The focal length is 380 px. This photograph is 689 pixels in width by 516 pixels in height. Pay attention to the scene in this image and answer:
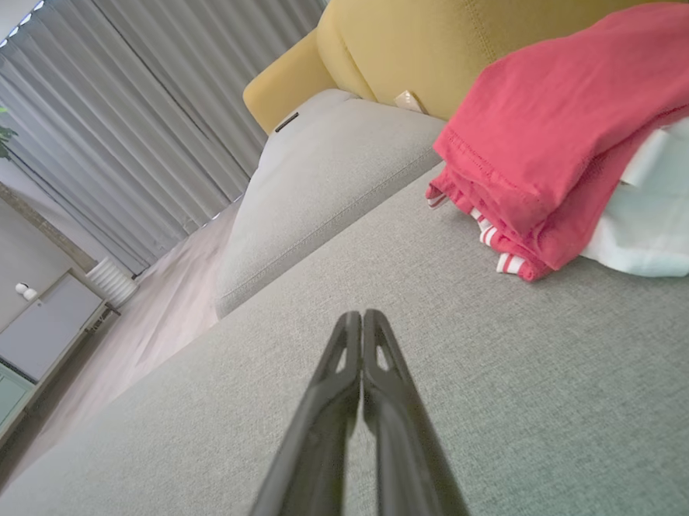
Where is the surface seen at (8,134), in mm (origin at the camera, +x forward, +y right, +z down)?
(2849, -2431, -895)

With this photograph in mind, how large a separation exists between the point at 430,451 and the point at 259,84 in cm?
306.2

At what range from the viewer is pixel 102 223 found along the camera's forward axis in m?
3.86

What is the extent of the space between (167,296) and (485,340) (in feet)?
8.68

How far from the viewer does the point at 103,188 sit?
372.1 centimetres

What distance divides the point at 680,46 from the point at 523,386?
0.20m

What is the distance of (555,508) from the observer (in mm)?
127

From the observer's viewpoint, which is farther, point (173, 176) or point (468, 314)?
point (173, 176)

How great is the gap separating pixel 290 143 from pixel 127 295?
2697 mm

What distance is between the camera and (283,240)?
678 millimetres

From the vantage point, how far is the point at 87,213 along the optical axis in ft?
12.48

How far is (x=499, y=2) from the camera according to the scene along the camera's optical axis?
494 mm

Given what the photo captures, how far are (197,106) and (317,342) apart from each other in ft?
12.32

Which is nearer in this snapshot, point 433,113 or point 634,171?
point 634,171

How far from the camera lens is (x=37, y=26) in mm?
3181

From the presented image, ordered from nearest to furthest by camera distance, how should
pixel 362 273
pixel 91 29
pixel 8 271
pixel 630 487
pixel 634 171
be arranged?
pixel 630 487 < pixel 634 171 < pixel 362 273 < pixel 8 271 < pixel 91 29

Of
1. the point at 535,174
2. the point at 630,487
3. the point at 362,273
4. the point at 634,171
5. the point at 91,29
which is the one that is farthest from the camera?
the point at 91,29

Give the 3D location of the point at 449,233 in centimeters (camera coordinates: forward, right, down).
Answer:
(29.3, 8.0, -1.9)

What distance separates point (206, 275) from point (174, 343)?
2.158ft

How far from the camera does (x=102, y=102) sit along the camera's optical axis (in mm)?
3440

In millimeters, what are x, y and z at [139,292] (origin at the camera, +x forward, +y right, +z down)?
(3290, -1745, 295)

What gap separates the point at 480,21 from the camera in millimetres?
512

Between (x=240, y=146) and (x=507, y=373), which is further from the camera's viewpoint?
(x=240, y=146)
